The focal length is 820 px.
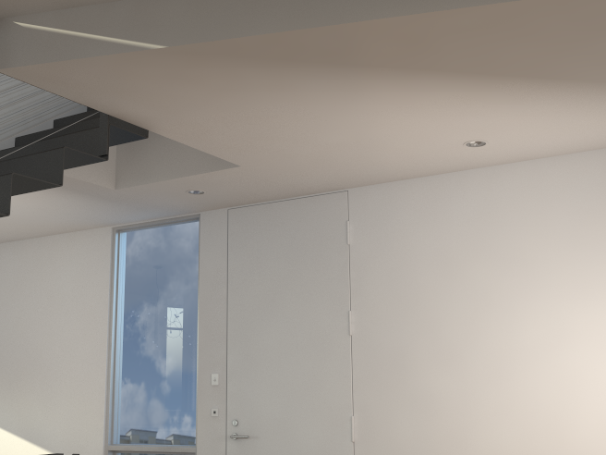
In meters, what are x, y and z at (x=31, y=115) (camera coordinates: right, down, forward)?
(-1.45, -0.60, 4.39)

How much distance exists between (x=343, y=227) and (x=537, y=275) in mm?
1196

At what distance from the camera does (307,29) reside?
9.06ft

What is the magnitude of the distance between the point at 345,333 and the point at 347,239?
55cm

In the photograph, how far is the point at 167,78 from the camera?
3.17m

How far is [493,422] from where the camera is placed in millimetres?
4206

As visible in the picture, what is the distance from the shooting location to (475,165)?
4.42 m

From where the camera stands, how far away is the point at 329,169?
448cm

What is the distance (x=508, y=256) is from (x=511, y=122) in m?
0.87

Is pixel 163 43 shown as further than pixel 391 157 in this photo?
No

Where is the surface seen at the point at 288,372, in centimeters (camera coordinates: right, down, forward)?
(-9, 86, 490)

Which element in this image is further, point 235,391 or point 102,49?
point 235,391

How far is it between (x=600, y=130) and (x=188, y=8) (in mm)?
2077

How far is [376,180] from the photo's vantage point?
15.5ft

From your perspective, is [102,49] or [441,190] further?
[441,190]

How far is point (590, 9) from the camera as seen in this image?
263 cm

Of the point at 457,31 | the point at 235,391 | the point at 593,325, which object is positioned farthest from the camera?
the point at 235,391

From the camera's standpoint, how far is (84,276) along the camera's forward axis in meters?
5.93

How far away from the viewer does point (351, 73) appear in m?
3.14

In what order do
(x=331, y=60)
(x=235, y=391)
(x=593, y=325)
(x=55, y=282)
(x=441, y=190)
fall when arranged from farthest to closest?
(x=55, y=282) > (x=235, y=391) > (x=441, y=190) > (x=593, y=325) > (x=331, y=60)

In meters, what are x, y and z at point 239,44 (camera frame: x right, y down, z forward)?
(-0.22, -0.64, 2.88)

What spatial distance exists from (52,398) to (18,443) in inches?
18.1

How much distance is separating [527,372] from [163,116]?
2208mm
